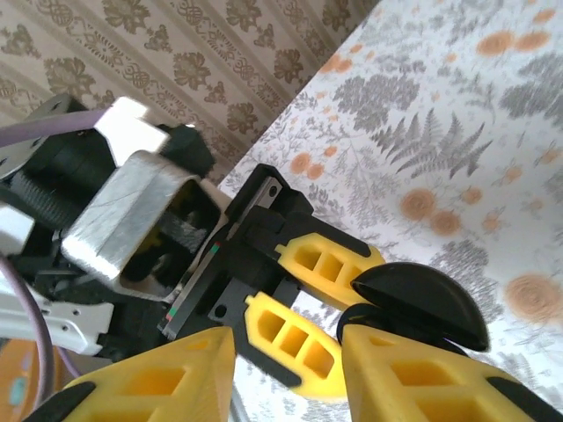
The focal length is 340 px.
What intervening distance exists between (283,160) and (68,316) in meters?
0.379

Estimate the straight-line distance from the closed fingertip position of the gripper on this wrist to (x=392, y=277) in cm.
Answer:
4.4

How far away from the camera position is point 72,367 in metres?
0.387

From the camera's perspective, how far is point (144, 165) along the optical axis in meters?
0.106

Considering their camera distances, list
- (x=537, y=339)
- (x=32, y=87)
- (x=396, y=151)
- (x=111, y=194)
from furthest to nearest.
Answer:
(x=32, y=87), (x=396, y=151), (x=537, y=339), (x=111, y=194)

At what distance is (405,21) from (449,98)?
0.212 m

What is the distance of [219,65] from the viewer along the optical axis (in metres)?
0.638

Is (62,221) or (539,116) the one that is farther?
(539,116)

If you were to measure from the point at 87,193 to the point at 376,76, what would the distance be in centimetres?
49.1

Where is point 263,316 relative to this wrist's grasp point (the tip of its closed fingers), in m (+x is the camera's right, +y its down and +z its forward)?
(-0.010, 0.008, 0.046)

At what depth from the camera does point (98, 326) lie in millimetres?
390

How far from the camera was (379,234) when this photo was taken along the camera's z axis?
41.2cm

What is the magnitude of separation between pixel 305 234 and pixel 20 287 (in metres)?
0.205

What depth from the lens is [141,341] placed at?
41.7 centimetres

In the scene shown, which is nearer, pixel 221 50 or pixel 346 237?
pixel 346 237

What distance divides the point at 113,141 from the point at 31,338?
0.340 meters

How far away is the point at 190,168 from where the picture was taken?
12.5cm

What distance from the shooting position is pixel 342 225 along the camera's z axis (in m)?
0.452

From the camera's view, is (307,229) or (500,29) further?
(500,29)

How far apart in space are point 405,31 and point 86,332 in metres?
0.624

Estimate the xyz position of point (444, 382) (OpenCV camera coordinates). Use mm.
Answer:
(32, 34, 67)

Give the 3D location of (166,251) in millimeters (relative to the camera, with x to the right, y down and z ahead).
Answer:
(-41, 14, 118)

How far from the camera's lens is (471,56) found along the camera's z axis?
0.450 metres

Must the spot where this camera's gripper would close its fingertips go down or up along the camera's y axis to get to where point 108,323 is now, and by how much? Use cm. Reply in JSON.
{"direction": "down", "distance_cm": 9.6}

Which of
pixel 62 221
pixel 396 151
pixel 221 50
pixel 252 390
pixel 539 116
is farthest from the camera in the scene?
pixel 221 50

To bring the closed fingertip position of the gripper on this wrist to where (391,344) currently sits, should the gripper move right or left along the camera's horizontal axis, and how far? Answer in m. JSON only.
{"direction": "right", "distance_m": 0.023}

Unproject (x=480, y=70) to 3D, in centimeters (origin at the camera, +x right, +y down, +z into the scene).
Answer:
(25.0, -17.8, 43.2)
